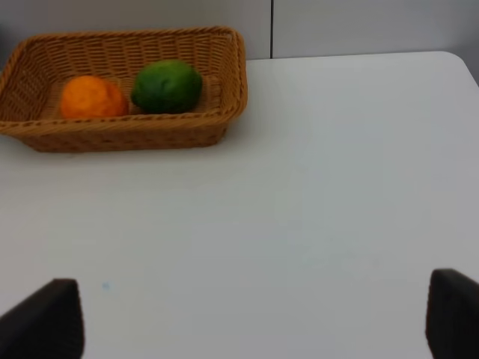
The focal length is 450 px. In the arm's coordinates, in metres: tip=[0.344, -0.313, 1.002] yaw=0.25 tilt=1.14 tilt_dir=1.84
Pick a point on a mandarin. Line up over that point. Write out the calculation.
Mandarin: at (92, 98)
Where the gripper would land: below the picture
Gap right in the picture ≈ -0.164 m
Gap up in the picture ≈ 0.353 m
Picture right, in the arm's axes = (cos(yaw), sin(yaw)) = (cos(0.25), sin(0.25)) = (0.969, 0.247)
Picture up, in the arm's axes = (-sin(yaw), cos(yaw)) = (-0.247, 0.969)
Move = gap right × picture right + gap up × picture up = -0.164 × (0.969, 0.247) + 0.353 × (-0.247, 0.969) = (-0.246, 0.302) m
Target = tip + move = (0.344, -0.313) + (-0.246, 0.302) = (0.098, -0.011) m
Length of the move = √((-0.246)² + 0.302²) = 0.390 m
Lined up before moving (within 0.02 m)? 0.390 ≥ 0.02, so no
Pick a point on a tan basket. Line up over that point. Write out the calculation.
Tan basket: at (112, 137)
Where the gripper would land: below the picture
Gap right in the picture ≈ -0.146 m
Gap up in the picture ≈ 0.333 m
Picture right, in the arm's axes = (cos(yaw), sin(yaw)) = (cos(0.25), sin(0.25)) = (0.969, 0.247)
Picture up, in the arm's axes = (-sin(yaw), cos(yaw)) = (-0.247, 0.969)
Move = gap right × picture right + gap up × picture up = -0.146 × (0.969, 0.247) + 0.333 × (-0.247, 0.969) = (-0.224, 0.287) m
Target = tip + move = (0.344, -0.313) + (-0.224, 0.287) = (0.120, -0.026) m
Length of the move = √((-0.224)² + 0.287²) = 0.364 m
Lined up before moving (within 0.02 m)? 0.364 ≥ 0.02, so no
